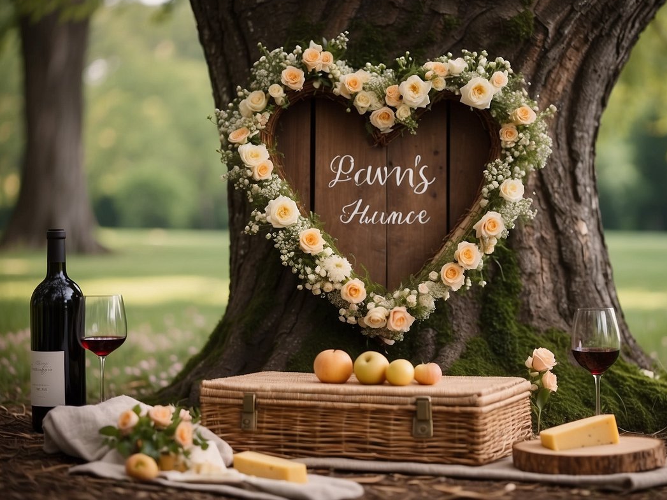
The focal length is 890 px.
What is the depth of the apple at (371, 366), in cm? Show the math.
Endpoints: (353, 364), (389, 364)
Real span ≈ 13.1 cm
Span in pixels = 389 − 353 = 36 px
Depth = focal length × real span / span in pixels = 890 × 13.1 / 36 = 323.9 cm
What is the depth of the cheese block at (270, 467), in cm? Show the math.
Endpoints: (233, 459), (307, 475)
Real span ≈ 24.0 cm
Span in pixels = √((307 − 233)² + (475 − 459)²) = 76 px
Depth = focal length × real span / span in pixels = 890 × 24.0 / 76 = 281.1 cm
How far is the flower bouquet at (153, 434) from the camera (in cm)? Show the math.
Endpoints: (118, 418), (208, 448)
Real span ≈ 30.8 cm
Span in pixels = √((208 − 118)² + (448 − 418)²) = 95 px
Depth = focal length × real span / span in pixels = 890 × 30.8 / 95 = 288.5 cm
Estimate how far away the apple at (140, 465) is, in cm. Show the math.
Endpoints: (125, 467), (159, 467)
Real span ≈ 10.8 cm
Span in pixels = 159 − 125 = 34 px
Depth = focal length × real span / span in pixels = 890 × 10.8 / 34 = 282.7 cm
